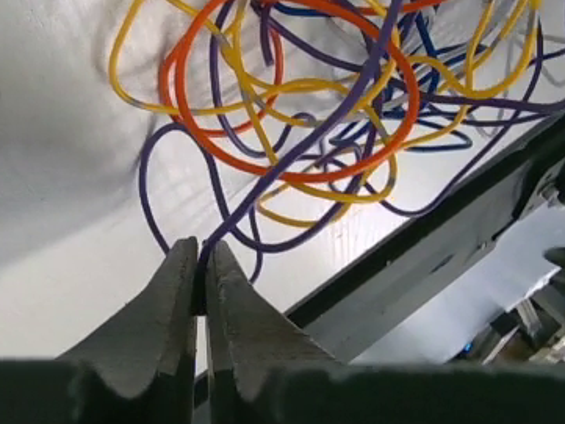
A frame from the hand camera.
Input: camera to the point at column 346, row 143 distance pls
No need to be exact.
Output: 7 in
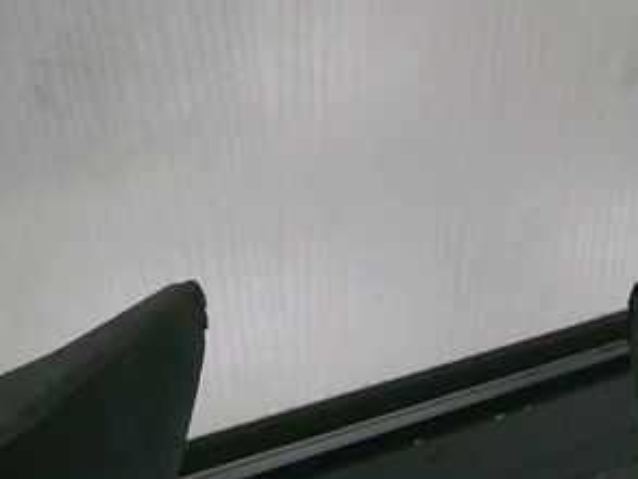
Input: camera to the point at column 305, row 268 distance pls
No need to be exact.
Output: 12 in
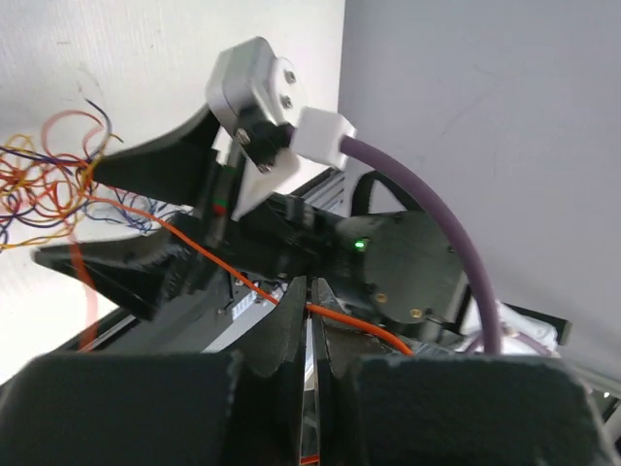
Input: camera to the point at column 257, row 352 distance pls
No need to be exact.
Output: 3 in
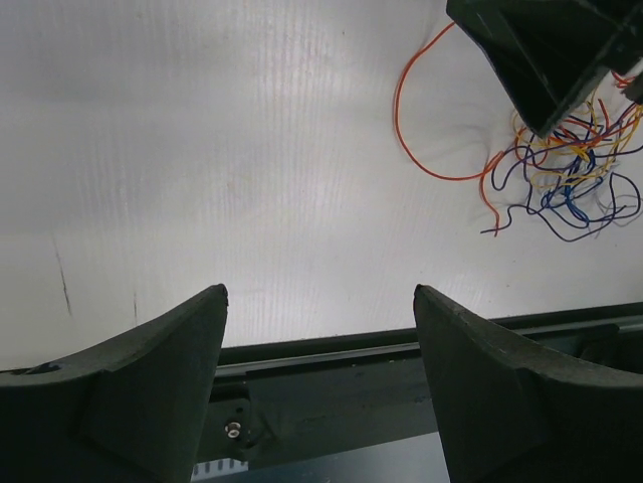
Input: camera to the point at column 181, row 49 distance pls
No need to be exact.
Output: 8 in
